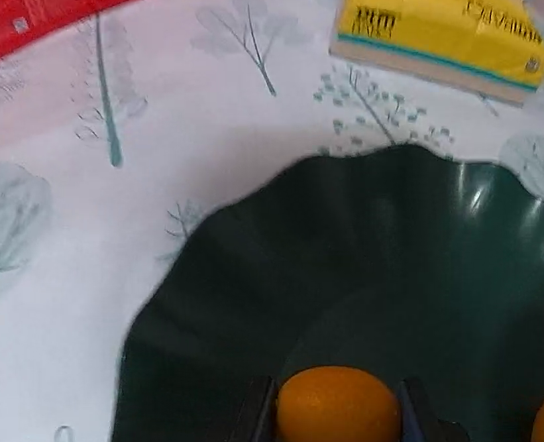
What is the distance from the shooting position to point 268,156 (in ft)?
0.641

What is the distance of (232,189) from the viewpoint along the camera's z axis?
0.185 m

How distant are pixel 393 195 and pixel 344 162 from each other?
2.5 cm

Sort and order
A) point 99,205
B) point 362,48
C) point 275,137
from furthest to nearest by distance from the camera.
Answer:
point 362,48 → point 275,137 → point 99,205

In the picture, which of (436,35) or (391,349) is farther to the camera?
(436,35)

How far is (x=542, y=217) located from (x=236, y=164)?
14.5 cm

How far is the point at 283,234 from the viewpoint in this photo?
0.504 feet

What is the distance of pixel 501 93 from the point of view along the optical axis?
0.227 meters

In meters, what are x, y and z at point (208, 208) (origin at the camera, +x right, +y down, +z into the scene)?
(-0.028, -0.006, 0.179)

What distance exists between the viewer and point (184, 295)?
0.134 m

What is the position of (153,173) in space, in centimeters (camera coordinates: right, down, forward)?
(-5.6, -2.3, 18.8)

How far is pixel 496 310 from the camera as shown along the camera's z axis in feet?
0.500

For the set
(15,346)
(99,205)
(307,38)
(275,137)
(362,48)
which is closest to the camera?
(15,346)

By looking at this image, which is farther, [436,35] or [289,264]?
[436,35]

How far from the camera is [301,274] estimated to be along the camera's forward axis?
0.154 meters

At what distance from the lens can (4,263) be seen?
16.2cm

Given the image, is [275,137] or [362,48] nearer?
[275,137]

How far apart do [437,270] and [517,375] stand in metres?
0.058

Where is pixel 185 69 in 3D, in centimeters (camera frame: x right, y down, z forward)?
(-5.3, -9.0, 22.6)

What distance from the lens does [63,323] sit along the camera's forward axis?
0.493 ft

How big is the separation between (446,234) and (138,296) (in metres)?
0.132

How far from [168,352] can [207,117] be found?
0.412 feet

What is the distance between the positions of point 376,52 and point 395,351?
0.570ft
